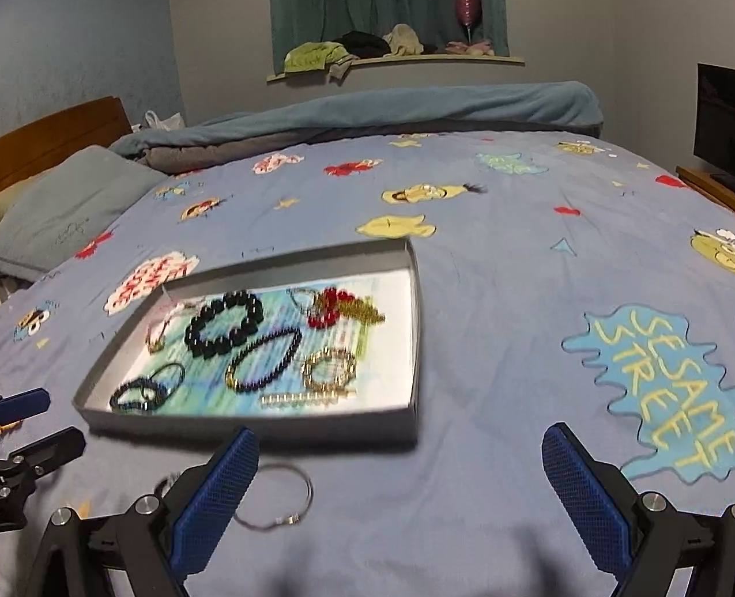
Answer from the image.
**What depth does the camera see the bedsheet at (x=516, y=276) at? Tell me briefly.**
Maybe 30.1 cm.

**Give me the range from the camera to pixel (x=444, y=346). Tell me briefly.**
Approximately 24.2 cm.

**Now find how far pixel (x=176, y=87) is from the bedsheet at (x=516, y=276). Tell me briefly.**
Around 259.3 cm, point to point.

